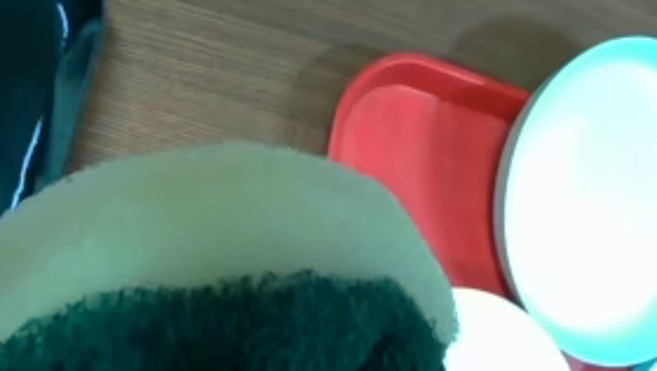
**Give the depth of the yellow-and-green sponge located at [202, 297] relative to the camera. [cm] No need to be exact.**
Estimated at 6cm.

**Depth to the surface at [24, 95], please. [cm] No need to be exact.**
31cm or so.

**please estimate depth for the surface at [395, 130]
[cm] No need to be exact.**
Roughly 41cm from the viewpoint.

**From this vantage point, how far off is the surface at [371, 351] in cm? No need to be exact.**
I'd say 7cm.

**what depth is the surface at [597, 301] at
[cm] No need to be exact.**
47cm from the camera.

